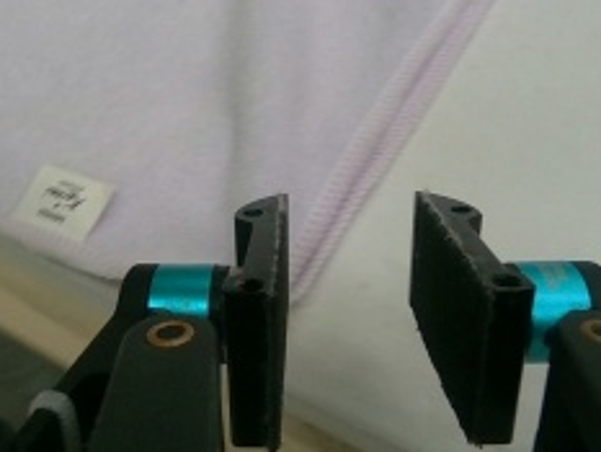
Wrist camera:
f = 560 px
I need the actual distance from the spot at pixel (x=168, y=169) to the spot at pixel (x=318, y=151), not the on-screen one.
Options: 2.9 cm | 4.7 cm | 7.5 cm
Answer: 4.7 cm
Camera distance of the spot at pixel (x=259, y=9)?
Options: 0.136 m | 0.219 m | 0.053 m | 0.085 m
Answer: 0.219 m
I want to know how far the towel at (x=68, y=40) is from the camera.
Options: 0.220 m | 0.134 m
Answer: 0.220 m
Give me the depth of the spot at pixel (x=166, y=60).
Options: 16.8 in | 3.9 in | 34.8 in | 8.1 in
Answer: 8.1 in
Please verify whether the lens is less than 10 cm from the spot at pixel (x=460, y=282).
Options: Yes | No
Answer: Yes
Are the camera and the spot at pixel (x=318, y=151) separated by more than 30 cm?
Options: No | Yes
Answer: No
